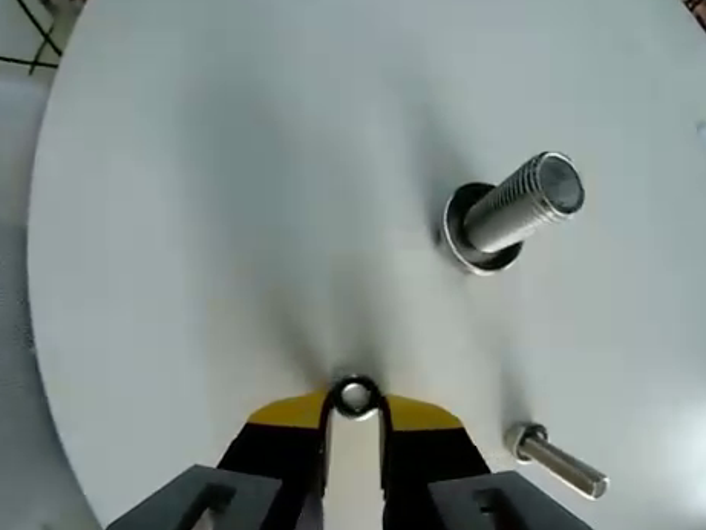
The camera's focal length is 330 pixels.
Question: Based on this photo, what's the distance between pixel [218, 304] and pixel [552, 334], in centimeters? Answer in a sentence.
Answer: Taking depth into account, pixel [218, 304] and pixel [552, 334] are 14.8 cm apart.

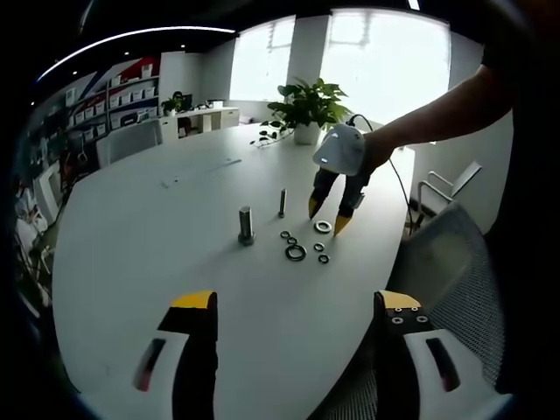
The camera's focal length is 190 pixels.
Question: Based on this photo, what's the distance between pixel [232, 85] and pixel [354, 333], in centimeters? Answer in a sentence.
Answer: Taking depth into account, pixel [232, 85] and pixel [354, 333] are 450.8 cm apart.

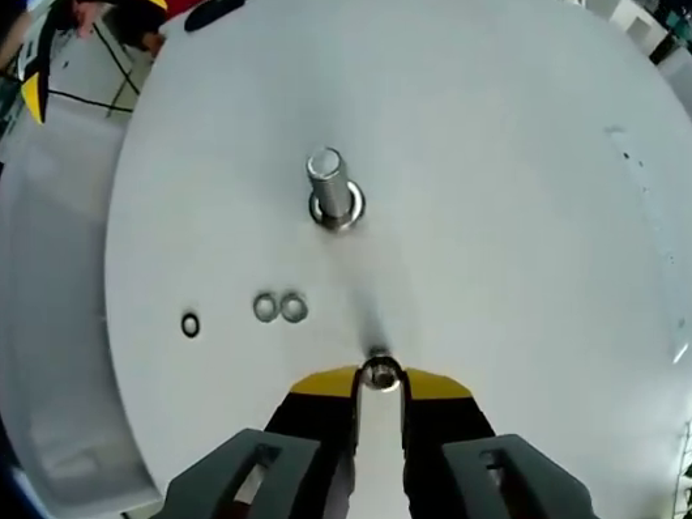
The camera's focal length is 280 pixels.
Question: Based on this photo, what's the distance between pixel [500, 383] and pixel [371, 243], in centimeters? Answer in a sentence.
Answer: Taking depth into account, pixel [500, 383] and pixel [371, 243] are 13.2 cm apart.

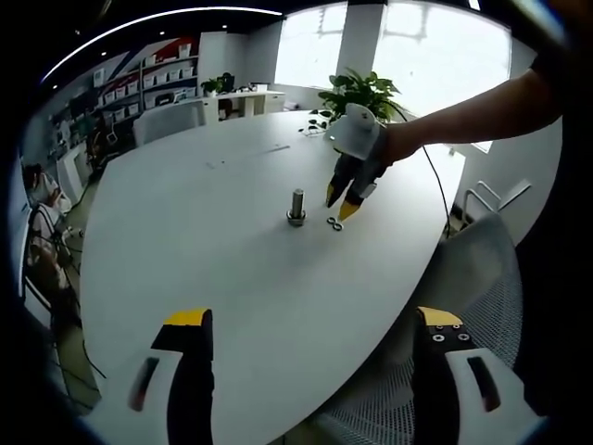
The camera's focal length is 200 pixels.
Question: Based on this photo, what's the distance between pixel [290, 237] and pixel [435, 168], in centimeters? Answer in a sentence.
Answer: Taking depth into account, pixel [290, 237] and pixel [435, 168] are 84.4 cm apart.

